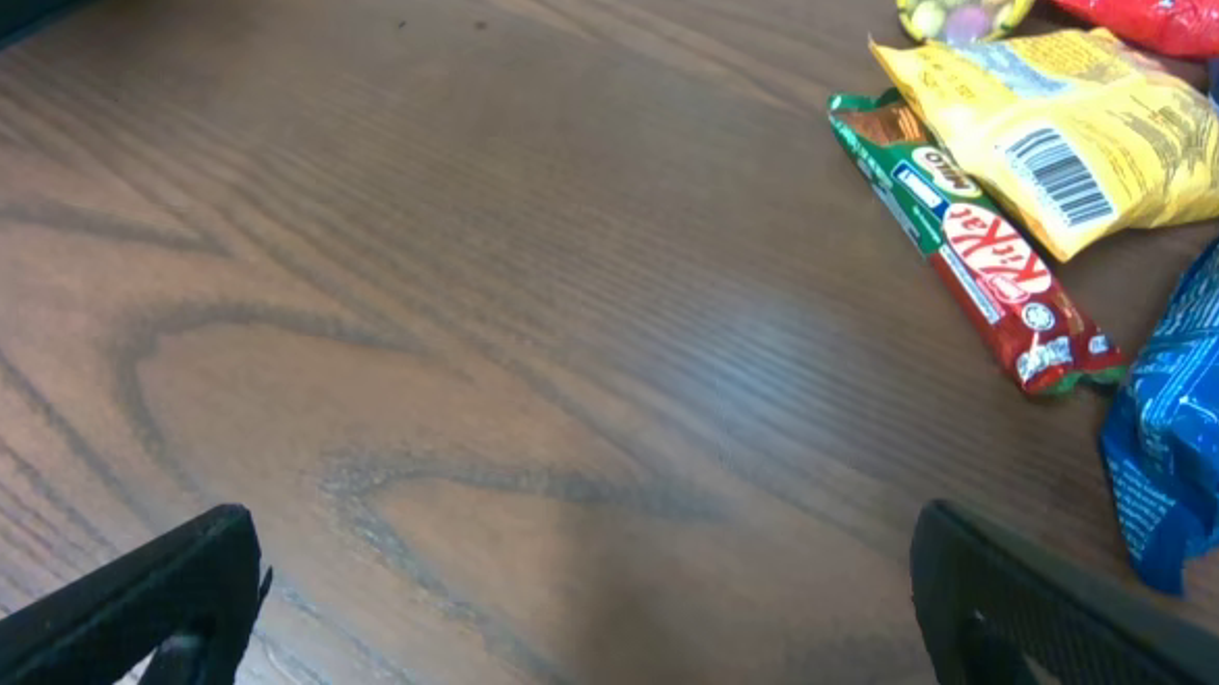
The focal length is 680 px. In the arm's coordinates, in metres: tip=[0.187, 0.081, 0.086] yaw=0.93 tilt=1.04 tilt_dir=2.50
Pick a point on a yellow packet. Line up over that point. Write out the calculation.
Yellow packet: pixel (1087, 135)
Going straight down, the gripper lands at: (573, 656)
Gap right in the picture ~ 0.171 m
Gap up in the picture ~ 0.152 m
Picture right, in the arm's axes = (cos(yaw), sin(yaw)) = (cos(0.93), sin(0.93)) = (0.598, 0.802)
Picture up, in the arm's axes = (-sin(yaw), cos(yaw)) = (-0.802, 0.598)
Move = gap right * picture right + gap up * picture up = 0.171 * (0.598, 0.802) + 0.152 * (-0.802, 0.598) = (-0.020, 0.228) m
Goal = tip + move = (0.187, 0.081) + (-0.020, 0.228) = (0.167, 0.309) m
Length of the move = sqrt((-0.020)**2 + 0.228**2) = 0.229 m
Lined up before moving (within 0.02 m)? 0.229 >= 0.02, so no
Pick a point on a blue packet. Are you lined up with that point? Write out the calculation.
Blue packet: pixel (1174, 426)
Going straight down, the gripper lands at: (573, 656)
Gap right in the picture ~ 0.154 m
Gap up in the picture ~ 0.048 m
Picture right, in the arm's axes = (cos(yaw), sin(yaw)) = (cos(0.93), sin(0.93)) = (0.598, 0.802)
Picture up, in the arm's axes = (-sin(yaw), cos(yaw)) = (-0.802, 0.598)
Move = gap right * picture right + gap up * picture up = 0.154 * (0.598, 0.802) + 0.048 * (-0.802, 0.598) = (0.054, 0.152) m
Goal = tip + move = (0.187, 0.081) + (0.054, 0.152) = (0.241, 0.233) m
Length of the move = sqrt(0.054**2 + 0.152**2) = 0.161 m
Lined up (within 0.02 m)? 0.161 >= 0.02, so no
